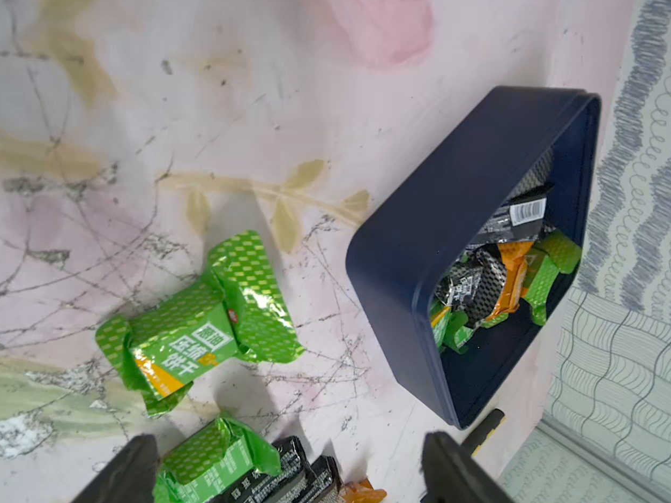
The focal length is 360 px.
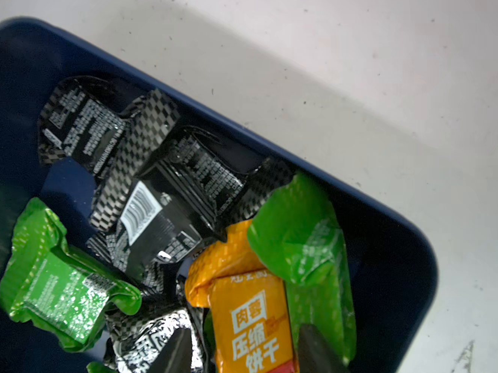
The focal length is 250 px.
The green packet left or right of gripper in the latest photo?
Left
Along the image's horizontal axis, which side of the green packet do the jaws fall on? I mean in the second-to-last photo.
Right
